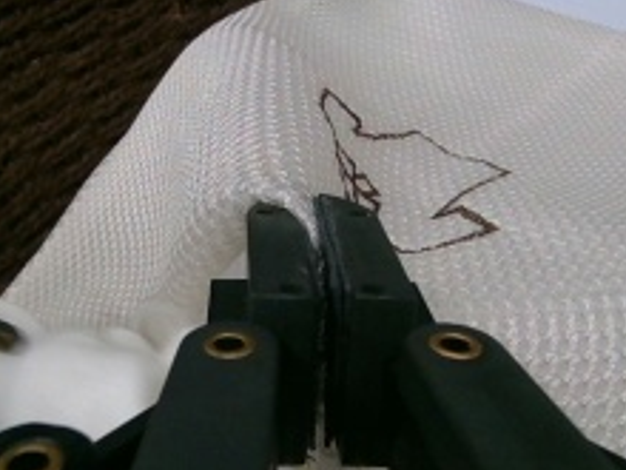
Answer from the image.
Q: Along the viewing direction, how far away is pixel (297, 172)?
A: Around 12.2 cm.
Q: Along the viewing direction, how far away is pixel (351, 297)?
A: Around 7.9 cm.
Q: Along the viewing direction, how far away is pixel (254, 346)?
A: Around 7.2 cm.
